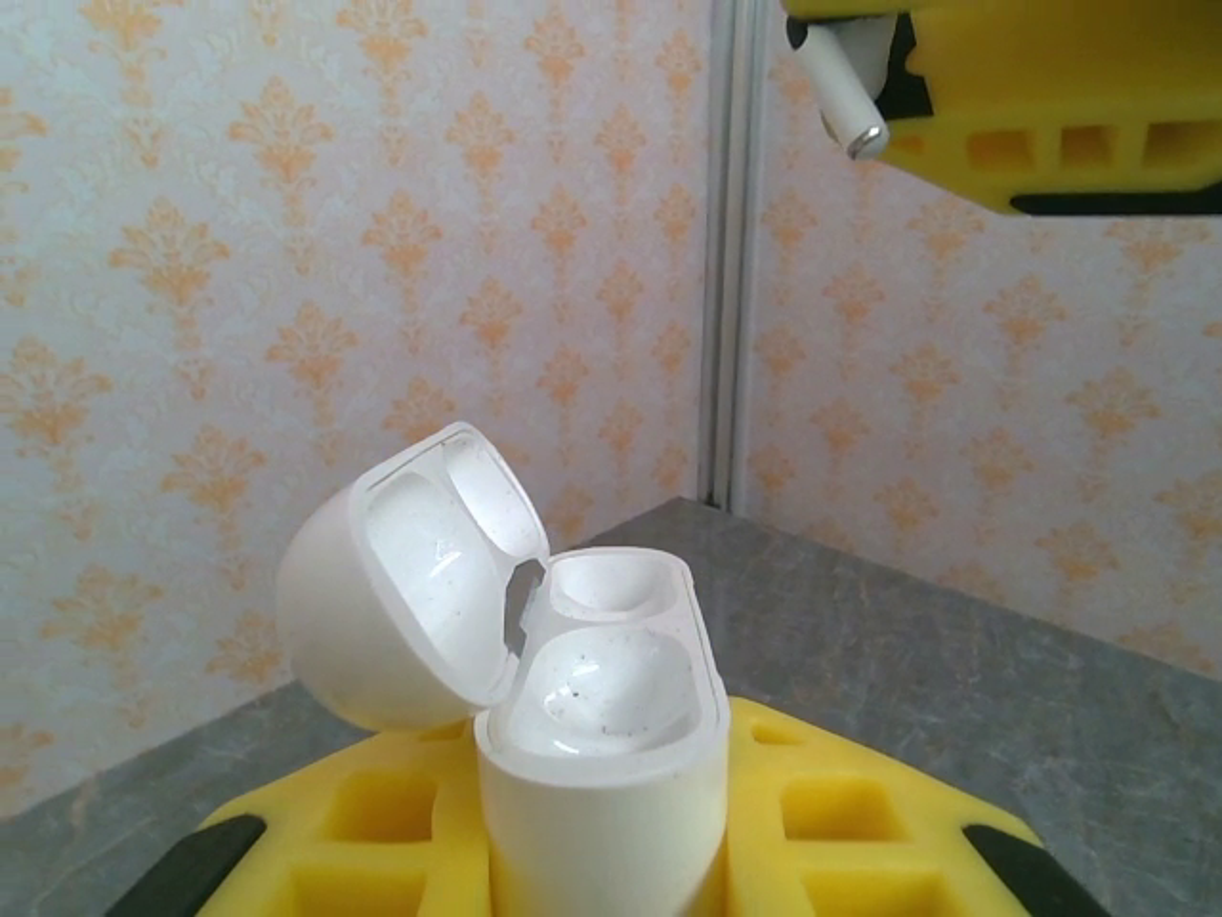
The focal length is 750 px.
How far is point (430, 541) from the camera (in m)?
0.07
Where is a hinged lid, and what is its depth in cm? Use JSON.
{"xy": [392, 581], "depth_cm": 5.6}
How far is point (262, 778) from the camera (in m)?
0.43
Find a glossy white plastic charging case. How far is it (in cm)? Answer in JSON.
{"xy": [600, 726], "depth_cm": 6.1}
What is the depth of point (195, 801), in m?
0.41
